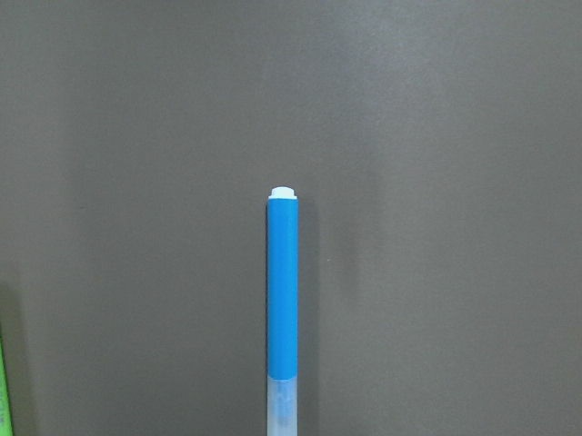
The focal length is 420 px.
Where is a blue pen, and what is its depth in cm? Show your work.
Position in the image: (284, 203)
Endpoints: (267, 311), (296, 311)
Size in pixels = 296 - 267 = 29 px
Real size ≈ 1.5 cm
Depth = focal length * real size / size in pixels = 420 * 1.5 / 29 = 21.7 cm
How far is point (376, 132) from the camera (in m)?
0.231
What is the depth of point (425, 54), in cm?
23.2
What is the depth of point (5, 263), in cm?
23.3
